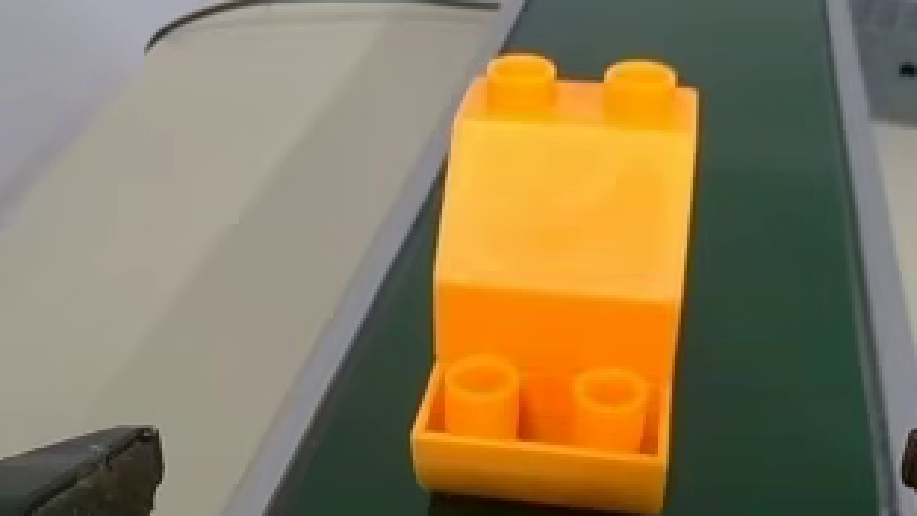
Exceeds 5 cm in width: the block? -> no
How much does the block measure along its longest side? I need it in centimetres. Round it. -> 6
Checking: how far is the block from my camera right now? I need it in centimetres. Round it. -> 14
